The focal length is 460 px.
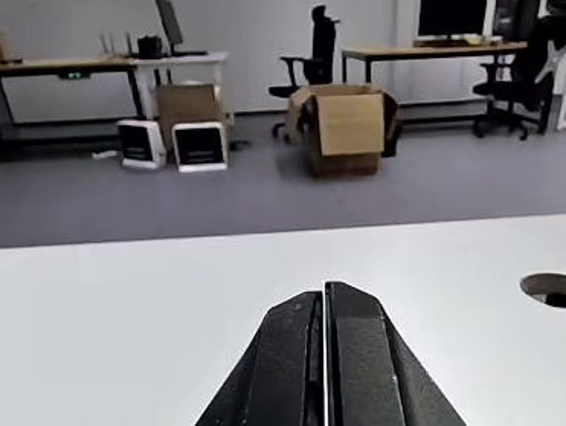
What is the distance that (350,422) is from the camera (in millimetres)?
58

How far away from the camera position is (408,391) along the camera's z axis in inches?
2.45

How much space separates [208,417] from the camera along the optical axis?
61 mm

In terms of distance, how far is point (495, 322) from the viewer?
0.993ft

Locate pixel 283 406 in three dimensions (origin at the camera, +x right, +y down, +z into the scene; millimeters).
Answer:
(0, 27, 61)

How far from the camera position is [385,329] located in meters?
0.074

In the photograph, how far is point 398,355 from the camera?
2.69 inches

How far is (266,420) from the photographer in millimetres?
59

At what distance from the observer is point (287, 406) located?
61 mm

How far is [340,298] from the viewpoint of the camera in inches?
3.30
